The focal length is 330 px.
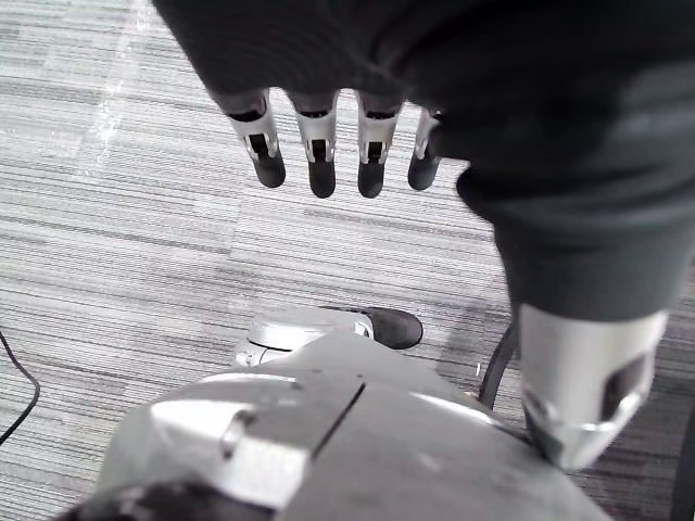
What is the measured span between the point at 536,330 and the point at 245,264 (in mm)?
593

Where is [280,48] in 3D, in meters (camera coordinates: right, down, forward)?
(-0.016, -0.046, 0.069)

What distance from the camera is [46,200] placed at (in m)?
0.638

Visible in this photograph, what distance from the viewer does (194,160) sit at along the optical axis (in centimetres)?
65.2

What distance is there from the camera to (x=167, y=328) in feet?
1.936

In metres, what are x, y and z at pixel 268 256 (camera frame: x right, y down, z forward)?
(-0.165, -0.024, 0.612)

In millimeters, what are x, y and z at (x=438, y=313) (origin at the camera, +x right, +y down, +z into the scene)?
(146, 78, 588)

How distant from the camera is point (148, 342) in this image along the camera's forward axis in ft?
1.923

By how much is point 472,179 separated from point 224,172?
672 millimetres

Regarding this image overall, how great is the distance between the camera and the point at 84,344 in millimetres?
587

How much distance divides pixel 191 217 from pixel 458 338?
0.545 meters

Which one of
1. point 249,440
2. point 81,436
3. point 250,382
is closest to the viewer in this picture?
point 249,440

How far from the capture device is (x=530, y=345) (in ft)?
0.241

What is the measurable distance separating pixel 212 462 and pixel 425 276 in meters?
0.556

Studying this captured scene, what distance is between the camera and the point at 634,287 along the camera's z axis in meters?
0.057

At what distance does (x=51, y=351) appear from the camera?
585mm

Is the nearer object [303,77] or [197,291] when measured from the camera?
[303,77]

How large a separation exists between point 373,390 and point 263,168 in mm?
119

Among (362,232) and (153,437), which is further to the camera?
(362,232)

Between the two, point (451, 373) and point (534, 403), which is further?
point (451, 373)

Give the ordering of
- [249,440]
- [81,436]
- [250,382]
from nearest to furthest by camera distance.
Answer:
[249,440] → [250,382] → [81,436]

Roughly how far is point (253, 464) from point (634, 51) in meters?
0.092

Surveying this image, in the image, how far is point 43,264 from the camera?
614mm
